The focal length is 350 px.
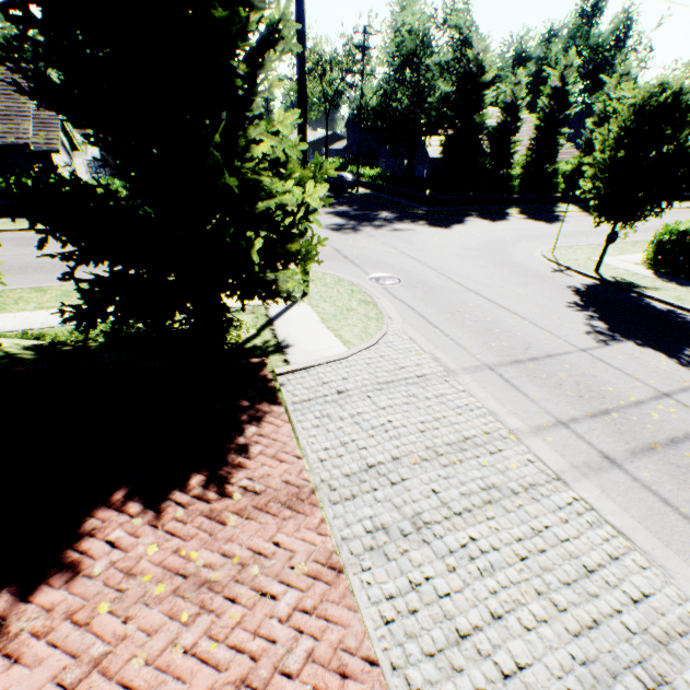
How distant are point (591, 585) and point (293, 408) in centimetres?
448

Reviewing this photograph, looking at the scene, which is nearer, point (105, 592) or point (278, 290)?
point (105, 592)

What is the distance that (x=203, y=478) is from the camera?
453 cm

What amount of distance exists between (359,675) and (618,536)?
11.2 ft

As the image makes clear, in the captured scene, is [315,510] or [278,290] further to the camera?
[278,290]

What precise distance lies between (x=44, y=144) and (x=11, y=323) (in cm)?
1893

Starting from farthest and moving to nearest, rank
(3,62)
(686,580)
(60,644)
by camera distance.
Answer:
(3,62) > (686,580) > (60,644)

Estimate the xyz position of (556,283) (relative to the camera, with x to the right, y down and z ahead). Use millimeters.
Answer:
(7531, -2185, 12503)

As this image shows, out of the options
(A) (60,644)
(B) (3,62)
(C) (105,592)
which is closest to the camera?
(A) (60,644)

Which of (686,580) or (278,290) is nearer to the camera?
(686,580)

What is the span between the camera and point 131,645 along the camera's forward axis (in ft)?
9.65

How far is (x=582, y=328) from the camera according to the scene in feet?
30.5

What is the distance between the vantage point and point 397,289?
11.5 m

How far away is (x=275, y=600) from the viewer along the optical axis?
11.3 feet

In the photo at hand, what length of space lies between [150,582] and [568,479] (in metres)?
5.29

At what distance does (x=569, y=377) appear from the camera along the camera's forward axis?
7.22m

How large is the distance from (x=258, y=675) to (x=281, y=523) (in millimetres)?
1402

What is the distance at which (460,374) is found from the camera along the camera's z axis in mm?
7150

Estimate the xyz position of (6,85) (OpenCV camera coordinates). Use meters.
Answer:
(-20.15, -15.40, 20.74)

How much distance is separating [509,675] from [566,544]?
1.64 m

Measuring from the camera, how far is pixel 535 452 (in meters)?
5.38

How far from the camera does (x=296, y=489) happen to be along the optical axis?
465 cm

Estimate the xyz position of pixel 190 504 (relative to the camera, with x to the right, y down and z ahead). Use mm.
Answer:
(-1841, 1906, 4175)
